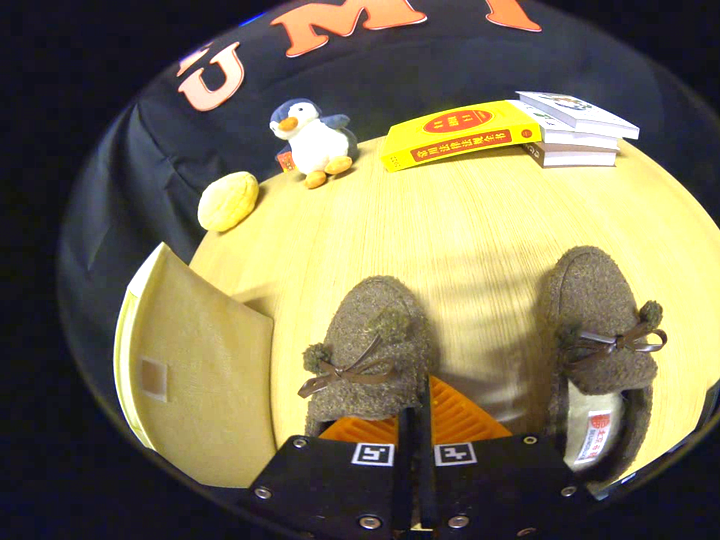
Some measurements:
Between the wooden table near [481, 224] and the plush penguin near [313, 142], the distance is 36.1 centimeters.
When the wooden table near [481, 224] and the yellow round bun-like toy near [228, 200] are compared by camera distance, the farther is the yellow round bun-like toy.
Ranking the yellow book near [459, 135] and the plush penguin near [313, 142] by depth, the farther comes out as the plush penguin.
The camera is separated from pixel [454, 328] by 19.4 centimeters.
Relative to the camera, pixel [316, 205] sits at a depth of 42.6 centimeters.
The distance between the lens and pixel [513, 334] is 16.6 centimeters.
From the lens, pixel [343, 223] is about 35.5 centimeters away.
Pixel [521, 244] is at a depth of 21.1 centimeters.
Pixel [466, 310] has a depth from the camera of 19.9 centimeters.
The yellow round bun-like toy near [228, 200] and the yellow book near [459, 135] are 48.3 centimeters apart.
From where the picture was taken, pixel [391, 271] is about 26.2 centimeters away.
